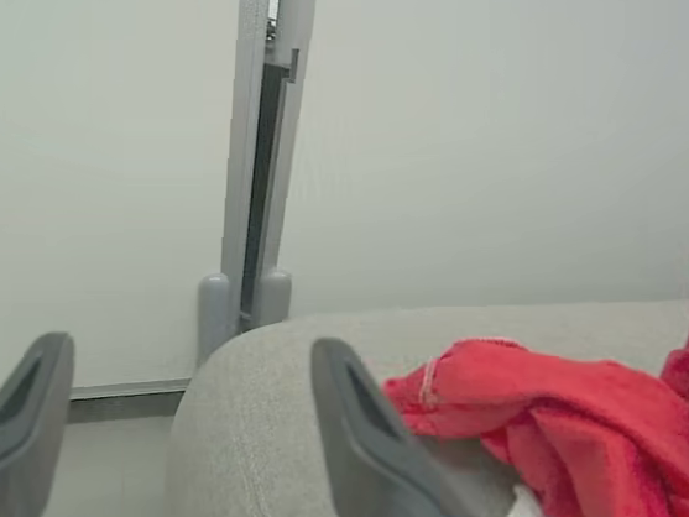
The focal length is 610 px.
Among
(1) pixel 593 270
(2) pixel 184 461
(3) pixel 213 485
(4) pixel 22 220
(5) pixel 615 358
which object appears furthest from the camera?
(1) pixel 593 270

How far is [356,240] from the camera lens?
79.3cm

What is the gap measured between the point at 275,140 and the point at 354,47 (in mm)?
124

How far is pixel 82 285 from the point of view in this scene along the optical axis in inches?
26.54

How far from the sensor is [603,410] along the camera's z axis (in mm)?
264

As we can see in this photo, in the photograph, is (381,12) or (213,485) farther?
(381,12)

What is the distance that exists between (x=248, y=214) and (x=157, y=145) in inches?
5.43

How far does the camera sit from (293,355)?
1.379 ft

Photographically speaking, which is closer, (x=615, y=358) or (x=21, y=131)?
(x=615, y=358)

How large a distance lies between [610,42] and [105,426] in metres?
0.783

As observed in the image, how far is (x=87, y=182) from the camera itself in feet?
2.052

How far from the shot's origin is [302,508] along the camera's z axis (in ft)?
0.996

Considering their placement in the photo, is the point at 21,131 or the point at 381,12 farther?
the point at 381,12

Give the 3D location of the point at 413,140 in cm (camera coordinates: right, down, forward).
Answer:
(7.5, -13.5, 75.6)

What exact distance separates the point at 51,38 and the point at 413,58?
1.245 feet

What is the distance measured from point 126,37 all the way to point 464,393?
0.480 metres

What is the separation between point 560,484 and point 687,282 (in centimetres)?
86.5

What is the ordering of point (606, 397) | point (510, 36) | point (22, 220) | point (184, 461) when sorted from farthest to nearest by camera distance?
point (510, 36) > point (22, 220) > point (184, 461) > point (606, 397)

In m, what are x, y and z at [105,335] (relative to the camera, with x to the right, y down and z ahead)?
(-0.298, 0.095, 0.717)

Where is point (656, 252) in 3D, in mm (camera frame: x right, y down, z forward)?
(435, -4, 987)

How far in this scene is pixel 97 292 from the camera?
2.251 ft

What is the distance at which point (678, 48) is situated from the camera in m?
0.827

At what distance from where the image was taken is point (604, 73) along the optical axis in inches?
31.72
